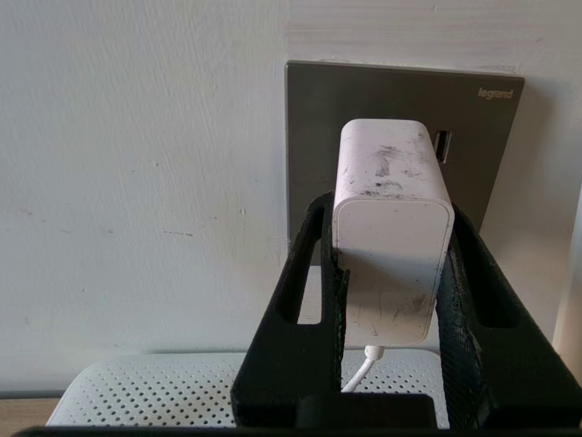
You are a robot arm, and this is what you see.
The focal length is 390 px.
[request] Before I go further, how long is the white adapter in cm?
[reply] Roughly 7.1 cm.
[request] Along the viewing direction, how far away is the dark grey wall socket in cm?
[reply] Depth: 14.5 cm.
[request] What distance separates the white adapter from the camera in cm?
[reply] About 9.6 cm from the camera.
